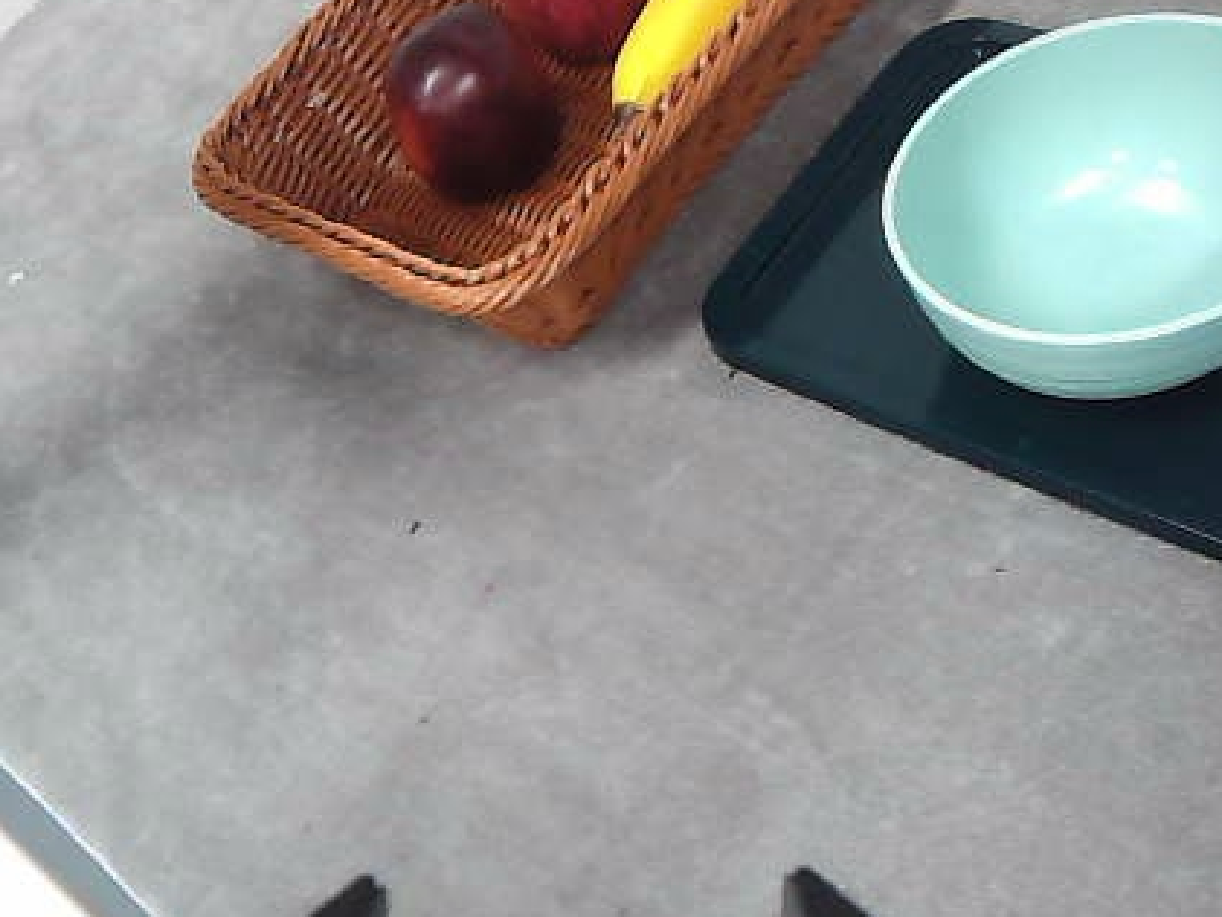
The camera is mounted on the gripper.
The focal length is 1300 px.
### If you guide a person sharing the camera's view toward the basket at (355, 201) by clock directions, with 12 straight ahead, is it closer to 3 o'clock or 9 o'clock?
9 o'clock

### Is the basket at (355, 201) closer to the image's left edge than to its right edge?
yes

